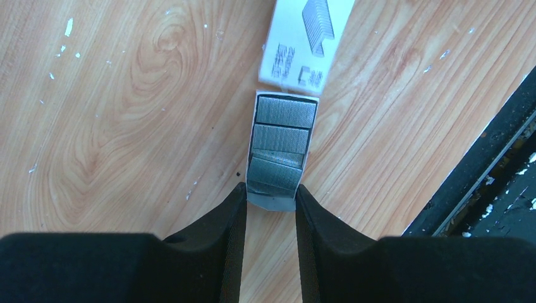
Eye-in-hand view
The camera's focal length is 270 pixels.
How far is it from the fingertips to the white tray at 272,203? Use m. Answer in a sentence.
The white tray at 272,203 is located 0.012 m from the end effector's fingertips.

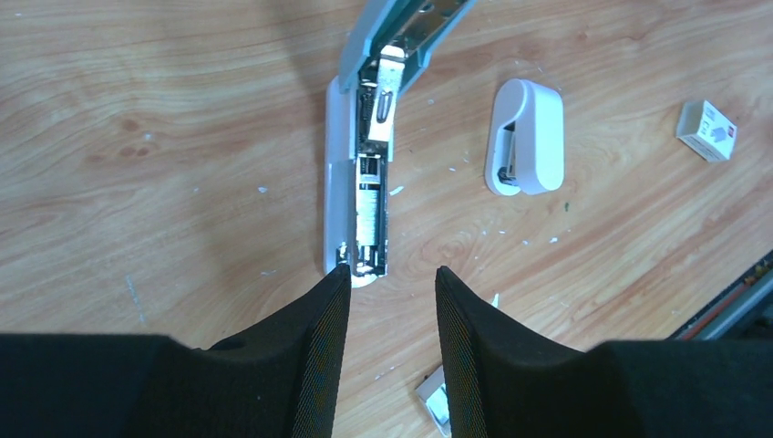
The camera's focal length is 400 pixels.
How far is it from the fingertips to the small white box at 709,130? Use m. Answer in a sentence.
The small white box is located 0.319 m from the end effector's fingertips.

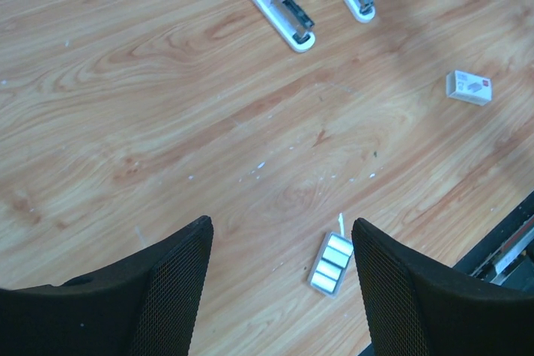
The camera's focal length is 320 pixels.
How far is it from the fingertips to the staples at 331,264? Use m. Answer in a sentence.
The staples at 331,264 are located 0.187 m from the end effector's fingertips.

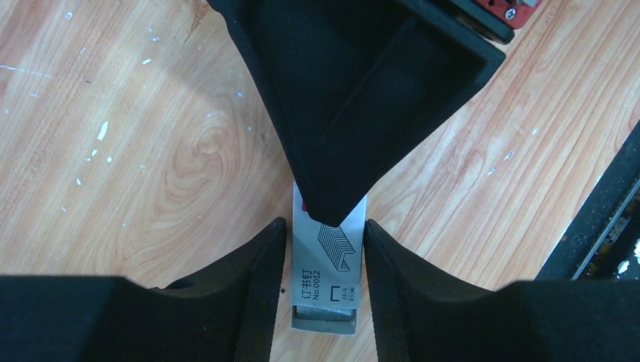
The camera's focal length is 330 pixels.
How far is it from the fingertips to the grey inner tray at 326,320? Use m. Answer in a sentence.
The grey inner tray at 326,320 is located 0.044 m from the end effector's fingertips.

